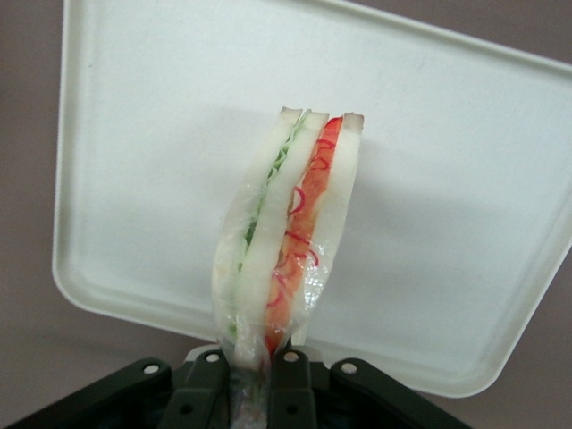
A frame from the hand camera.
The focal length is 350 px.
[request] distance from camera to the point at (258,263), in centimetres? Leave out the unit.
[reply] 13.1
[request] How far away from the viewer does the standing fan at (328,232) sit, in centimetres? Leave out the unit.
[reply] not in view
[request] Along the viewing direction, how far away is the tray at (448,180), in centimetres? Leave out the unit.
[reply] 25.0
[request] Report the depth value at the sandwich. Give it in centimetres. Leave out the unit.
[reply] 13.8
